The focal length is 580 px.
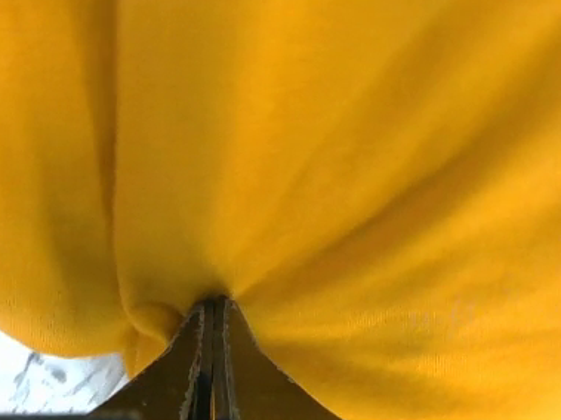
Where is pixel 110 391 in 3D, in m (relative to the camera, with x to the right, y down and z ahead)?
(-0.048, 0.051, 0.157)

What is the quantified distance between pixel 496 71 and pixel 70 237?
11.1 cm

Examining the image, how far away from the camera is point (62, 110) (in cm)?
12.7

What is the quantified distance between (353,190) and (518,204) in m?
0.046

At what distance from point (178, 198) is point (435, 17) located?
0.073 metres

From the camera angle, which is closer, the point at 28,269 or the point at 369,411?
the point at 28,269

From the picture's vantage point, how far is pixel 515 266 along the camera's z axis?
0.544 feet

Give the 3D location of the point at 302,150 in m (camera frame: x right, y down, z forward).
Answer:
(0.005, -0.014, 0.144)

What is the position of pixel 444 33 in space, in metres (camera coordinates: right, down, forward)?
(0.038, -0.041, 0.143)

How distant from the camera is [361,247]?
6.09 inches

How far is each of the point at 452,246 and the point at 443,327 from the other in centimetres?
2.5

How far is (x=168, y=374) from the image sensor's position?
0.093 metres

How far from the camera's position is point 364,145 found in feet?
0.479

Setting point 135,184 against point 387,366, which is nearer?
point 135,184

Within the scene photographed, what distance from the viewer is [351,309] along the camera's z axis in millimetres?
159

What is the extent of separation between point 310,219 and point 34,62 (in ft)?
0.244

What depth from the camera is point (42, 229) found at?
0.436ft

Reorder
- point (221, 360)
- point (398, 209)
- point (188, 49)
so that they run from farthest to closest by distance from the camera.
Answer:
point (398, 209) > point (188, 49) > point (221, 360)

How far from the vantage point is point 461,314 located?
0.549ft

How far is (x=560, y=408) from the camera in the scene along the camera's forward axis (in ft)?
0.632

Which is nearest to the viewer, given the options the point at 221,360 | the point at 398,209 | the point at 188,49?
the point at 221,360

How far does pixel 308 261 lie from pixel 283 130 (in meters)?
0.035

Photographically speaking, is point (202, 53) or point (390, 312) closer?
point (202, 53)
